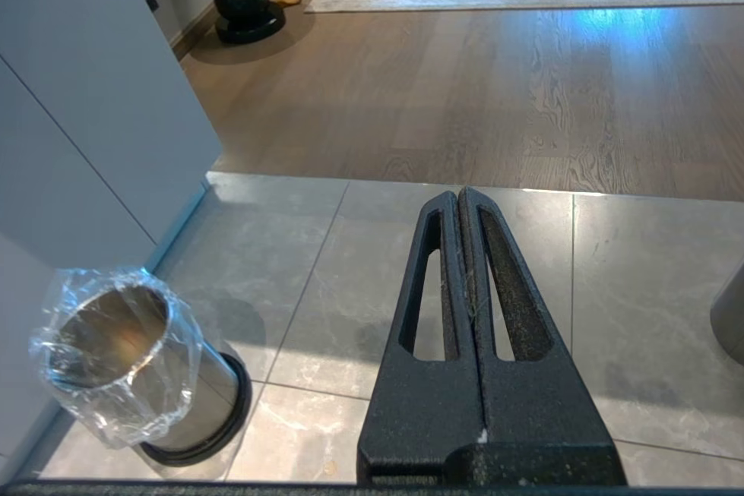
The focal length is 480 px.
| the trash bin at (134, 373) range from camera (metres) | 0.671 |
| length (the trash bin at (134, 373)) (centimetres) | 36.9 |
